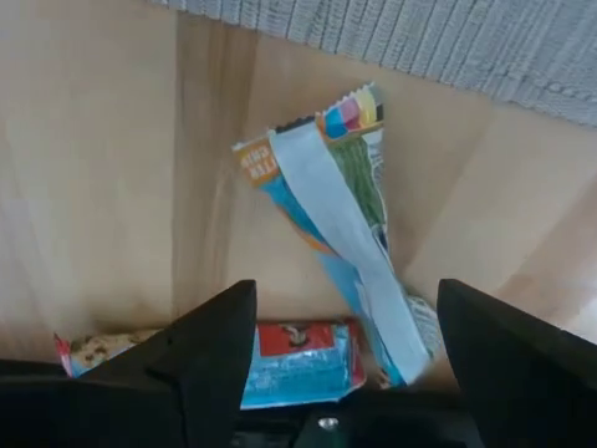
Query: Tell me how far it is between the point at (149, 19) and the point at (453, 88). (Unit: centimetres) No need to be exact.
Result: 8 cm
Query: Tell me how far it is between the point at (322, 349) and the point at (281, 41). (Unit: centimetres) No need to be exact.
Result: 12 cm
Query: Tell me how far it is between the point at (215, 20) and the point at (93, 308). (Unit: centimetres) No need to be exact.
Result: 13 cm
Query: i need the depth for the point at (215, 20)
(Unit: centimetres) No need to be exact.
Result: 10 cm
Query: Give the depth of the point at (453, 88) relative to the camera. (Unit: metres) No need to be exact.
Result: 0.11 m
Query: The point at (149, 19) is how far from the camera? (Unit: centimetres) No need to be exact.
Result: 10 cm
